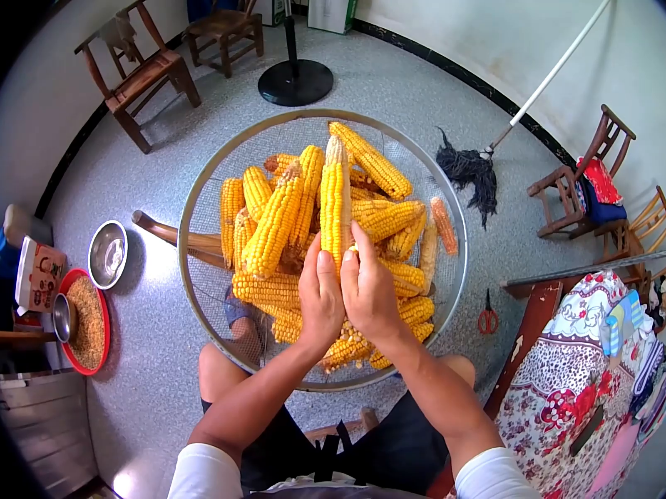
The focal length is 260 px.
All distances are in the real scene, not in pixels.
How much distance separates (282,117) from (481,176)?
0.896m

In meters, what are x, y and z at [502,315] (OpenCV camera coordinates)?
(0.691, 0.274, 0.860)

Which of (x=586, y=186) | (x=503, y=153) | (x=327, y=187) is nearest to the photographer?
(x=327, y=187)

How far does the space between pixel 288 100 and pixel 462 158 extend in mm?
852

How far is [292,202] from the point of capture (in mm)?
355

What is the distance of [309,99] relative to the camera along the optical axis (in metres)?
1.054

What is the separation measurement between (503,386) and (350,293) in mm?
710

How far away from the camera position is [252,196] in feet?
1.265

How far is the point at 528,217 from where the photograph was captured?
38.32 inches

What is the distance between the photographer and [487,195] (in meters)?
0.950

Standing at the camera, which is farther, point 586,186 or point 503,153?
point 503,153

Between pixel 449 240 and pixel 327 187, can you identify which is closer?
pixel 327 187

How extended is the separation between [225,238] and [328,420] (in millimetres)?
689

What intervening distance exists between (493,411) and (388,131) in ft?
2.812

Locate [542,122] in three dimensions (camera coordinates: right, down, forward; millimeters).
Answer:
(1218, -774, 992)

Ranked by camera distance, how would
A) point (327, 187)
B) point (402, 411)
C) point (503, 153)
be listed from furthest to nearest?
1. point (503, 153)
2. point (402, 411)
3. point (327, 187)

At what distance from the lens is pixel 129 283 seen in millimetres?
784

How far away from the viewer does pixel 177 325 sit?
2.557 ft

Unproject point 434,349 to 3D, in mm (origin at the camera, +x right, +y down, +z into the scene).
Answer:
(360, 364, 822)

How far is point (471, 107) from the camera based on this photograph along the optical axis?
3.672 feet

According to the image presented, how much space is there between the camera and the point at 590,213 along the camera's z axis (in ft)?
2.126

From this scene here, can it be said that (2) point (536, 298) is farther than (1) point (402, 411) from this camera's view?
Yes

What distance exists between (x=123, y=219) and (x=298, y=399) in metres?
1.046
